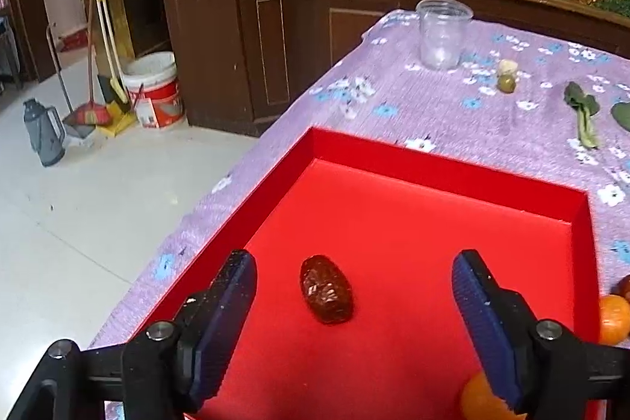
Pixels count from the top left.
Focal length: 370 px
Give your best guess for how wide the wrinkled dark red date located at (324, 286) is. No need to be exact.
3 centimetres.
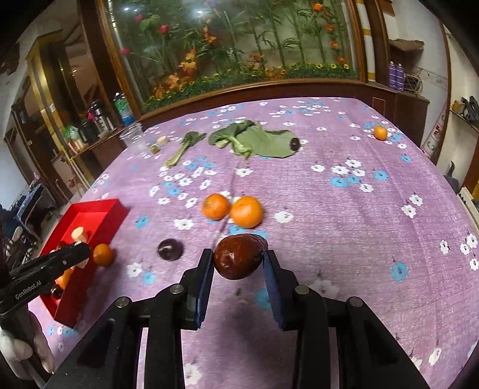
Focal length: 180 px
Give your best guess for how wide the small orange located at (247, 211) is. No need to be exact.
3 centimetres.
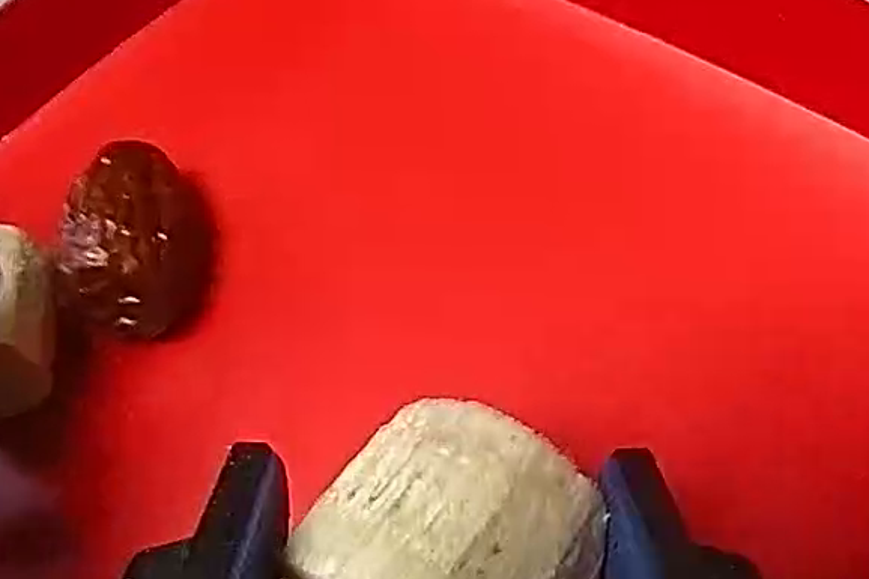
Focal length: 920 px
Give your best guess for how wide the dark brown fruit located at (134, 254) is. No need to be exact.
3 centimetres.
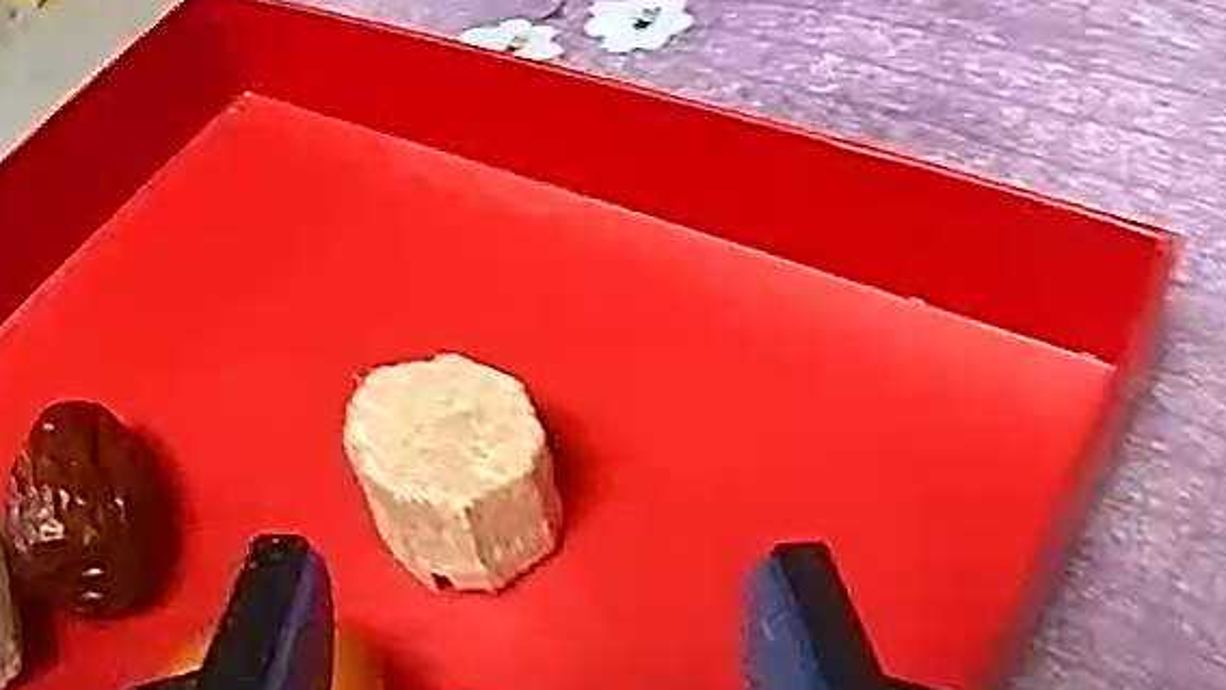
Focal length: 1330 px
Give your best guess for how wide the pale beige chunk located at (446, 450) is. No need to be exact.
3 centimetres.
